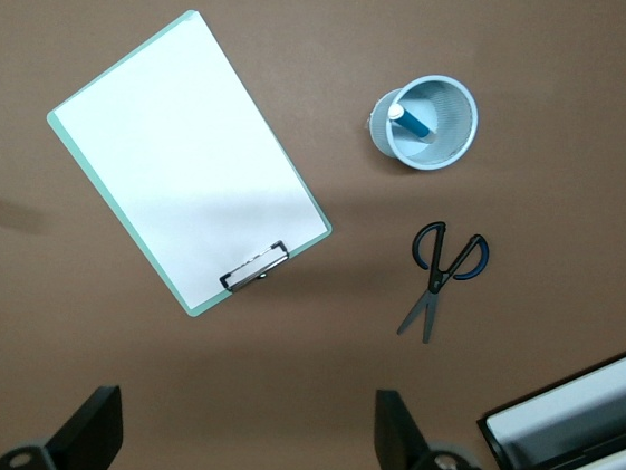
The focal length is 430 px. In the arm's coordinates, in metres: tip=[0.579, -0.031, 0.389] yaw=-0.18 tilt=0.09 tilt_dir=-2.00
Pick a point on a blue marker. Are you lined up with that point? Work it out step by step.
Blue marker: at (397, 113)
Going straight down, the gripper lands at: (275, 228)
Error right in the image ≈ 0.119 m
Error up in the image ≈ 0.127 m
Image right, in the arm's axes = (cos(yaw), sin(yaw)) = (cos(-0.18), sin(-0.18)) = (0.984, -0.179)
Image up, in the arm's axes = (-sin(yaw), cos(yaw)) = (0.179, 0.984)
Move = error right × image right + error up × image up = 0.119 × (0.984, -0.179) + 0.127 × (0.179, 0.984) = (0.140, 0.104) m
Target = tip + move = (0.579, -0.031) + (0.140, 0.104) = (0.719, 0.073) m
Length of the move = √(0.140² + 0.104²) = 0.174 m
Lined up (within 0.02 m)? 0.174 ≥ 0.02, so no
